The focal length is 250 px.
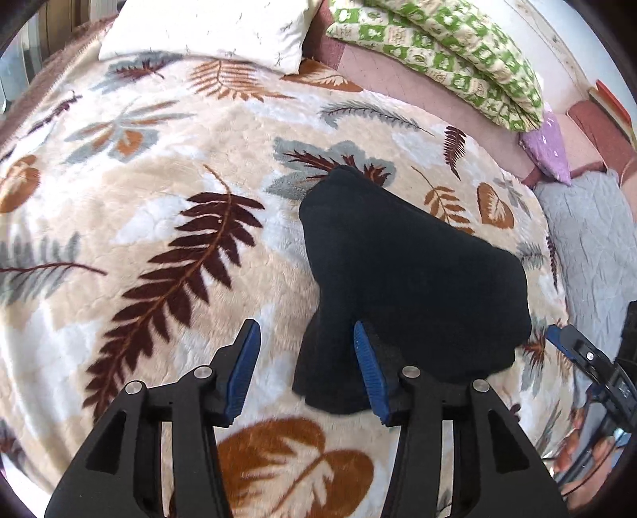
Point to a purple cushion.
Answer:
(548, 147)

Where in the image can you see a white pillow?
(210, 28)

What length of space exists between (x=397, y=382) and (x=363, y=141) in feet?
0.982

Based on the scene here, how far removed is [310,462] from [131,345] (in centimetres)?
13.6

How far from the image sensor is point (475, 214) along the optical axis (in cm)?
30.7

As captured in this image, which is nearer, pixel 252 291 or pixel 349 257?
pixel 349 257

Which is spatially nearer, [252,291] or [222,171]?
[252,291]

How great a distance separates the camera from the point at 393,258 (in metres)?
0.146

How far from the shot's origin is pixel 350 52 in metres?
0.348

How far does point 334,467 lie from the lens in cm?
12.1

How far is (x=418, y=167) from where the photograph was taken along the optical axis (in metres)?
0.304

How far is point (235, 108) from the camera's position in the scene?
247 millimetres

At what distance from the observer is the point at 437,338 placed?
143mm

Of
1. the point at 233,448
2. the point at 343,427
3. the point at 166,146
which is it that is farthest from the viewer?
the point at 166,146

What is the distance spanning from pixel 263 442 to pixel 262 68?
47.6 centimetres

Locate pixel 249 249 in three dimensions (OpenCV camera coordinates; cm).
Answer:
(-4.2, -0.9, 17.5)

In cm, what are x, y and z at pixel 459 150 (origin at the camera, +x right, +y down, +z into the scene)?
(32.4, -23.5, 40.4)

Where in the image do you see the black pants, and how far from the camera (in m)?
(414,279), 0.148 m

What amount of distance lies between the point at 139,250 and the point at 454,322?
0.754ft

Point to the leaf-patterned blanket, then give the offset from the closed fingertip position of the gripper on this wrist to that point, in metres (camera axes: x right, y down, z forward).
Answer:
[159, 191], offset (-0.118, -0.091, 0.036)

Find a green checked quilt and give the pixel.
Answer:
[442, 52]

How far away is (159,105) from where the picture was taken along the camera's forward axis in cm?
21.8
